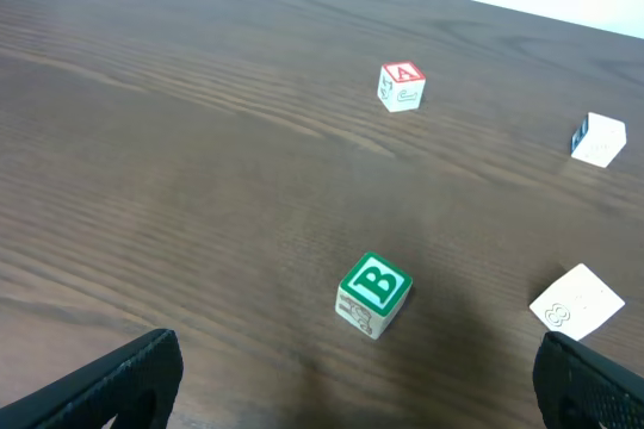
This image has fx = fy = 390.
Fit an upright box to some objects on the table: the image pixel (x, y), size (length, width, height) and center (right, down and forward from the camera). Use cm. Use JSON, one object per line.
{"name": "white block", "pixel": [375, 290], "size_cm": [3.1, 3.1, 3.1], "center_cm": [2.7, 4.8, 21.3]}

